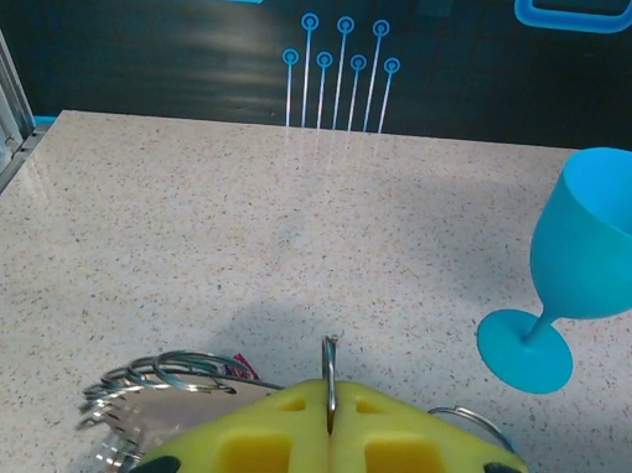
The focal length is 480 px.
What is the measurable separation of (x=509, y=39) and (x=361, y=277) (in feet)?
1.00

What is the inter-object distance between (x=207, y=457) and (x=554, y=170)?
58.1 centimetres

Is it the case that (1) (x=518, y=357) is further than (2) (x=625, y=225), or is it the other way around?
(1) (x=518, y=357)

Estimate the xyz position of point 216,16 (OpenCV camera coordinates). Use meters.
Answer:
(-0.102, -0.226, 0.493)

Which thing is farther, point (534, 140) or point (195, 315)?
point (534, 140)

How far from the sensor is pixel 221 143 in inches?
21.47

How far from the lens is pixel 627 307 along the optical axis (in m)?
0.28

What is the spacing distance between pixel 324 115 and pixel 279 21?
0.12m

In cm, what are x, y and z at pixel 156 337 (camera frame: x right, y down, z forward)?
(-12.0, 7.6, 36.6)

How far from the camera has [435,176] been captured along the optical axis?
1.735ft

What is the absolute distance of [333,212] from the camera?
1.563 ft

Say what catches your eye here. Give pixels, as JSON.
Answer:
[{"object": "keyring", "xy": [176, 391]}]

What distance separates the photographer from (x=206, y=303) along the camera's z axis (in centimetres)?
39.0

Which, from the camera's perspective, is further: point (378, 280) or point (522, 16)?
point (522, 16)

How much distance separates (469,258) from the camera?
0.45 m

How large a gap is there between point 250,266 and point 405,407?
0.35m

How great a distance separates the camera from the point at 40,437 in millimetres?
308

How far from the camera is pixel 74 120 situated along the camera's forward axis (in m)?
0.56
